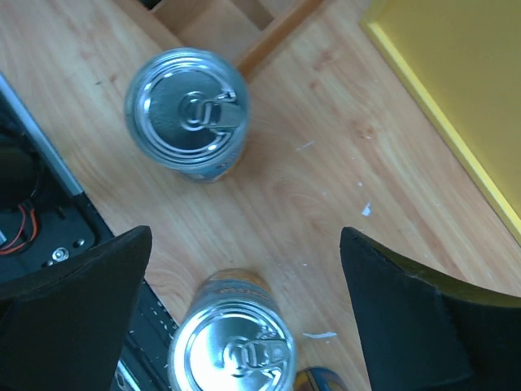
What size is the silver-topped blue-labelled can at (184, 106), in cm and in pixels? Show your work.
Actual span ≈ 8.4 cm
Edges: (131, 81), (245, 136)
Apparent span = √((245 − 131)² + (136 − 81)²) = 127 px
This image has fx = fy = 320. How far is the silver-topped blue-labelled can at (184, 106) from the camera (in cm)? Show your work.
Depth = focal length × actual span ÷ apparent span = 320 × 8.4 ÷ 127 = 21.2 cm
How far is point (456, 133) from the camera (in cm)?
33.0
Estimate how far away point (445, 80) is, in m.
0.301
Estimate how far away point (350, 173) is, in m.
0.334
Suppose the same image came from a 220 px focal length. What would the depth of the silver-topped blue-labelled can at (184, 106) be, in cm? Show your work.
Depth = focal length × actual span ÷ apparent span = 220 × 8.4 ÷ 127 = 14.6 cm
